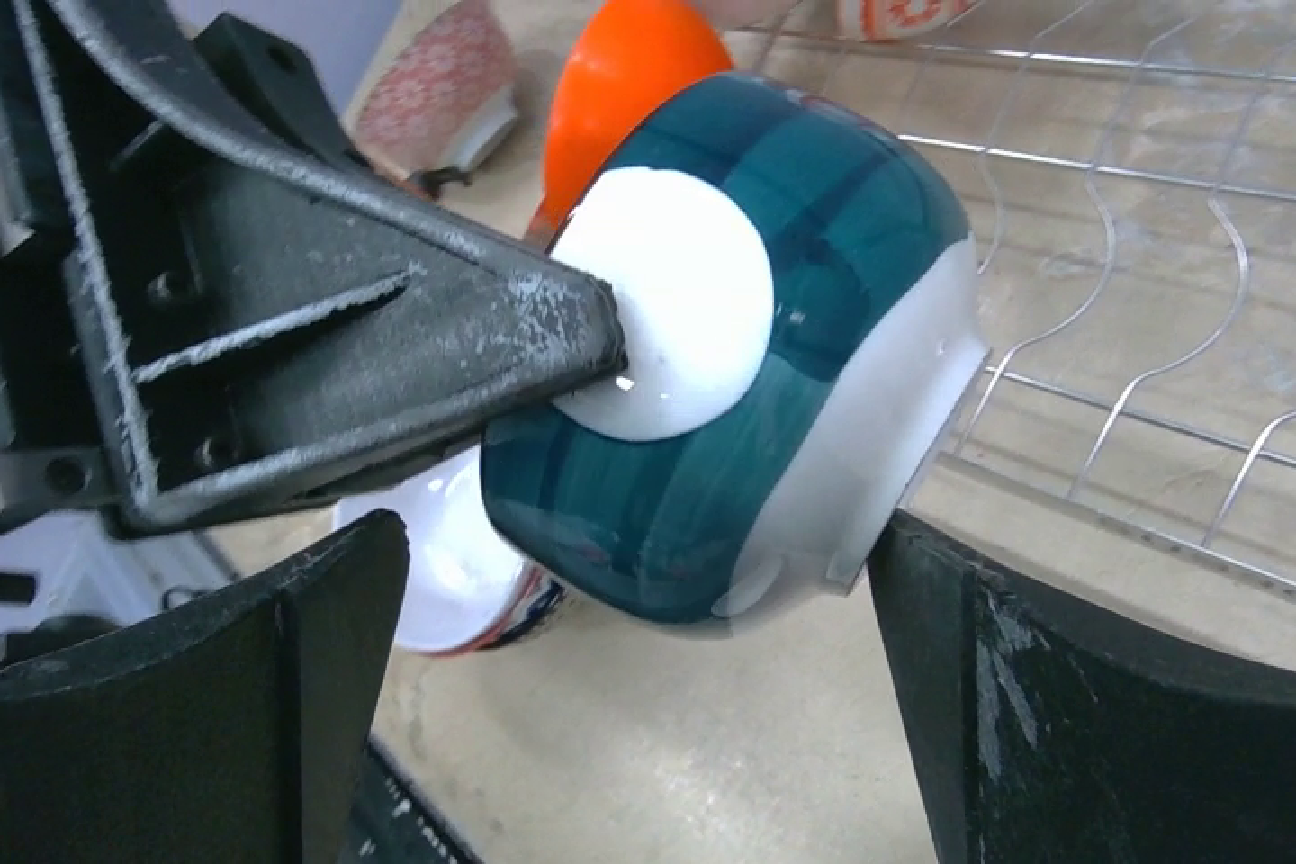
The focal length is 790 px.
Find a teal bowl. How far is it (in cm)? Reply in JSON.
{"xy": [695, 486], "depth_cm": 11.4}
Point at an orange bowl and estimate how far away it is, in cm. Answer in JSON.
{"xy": [648, 49], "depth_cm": 27.8}
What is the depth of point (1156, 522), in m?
0.28
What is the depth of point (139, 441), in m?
0.12
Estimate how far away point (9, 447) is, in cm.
12.2
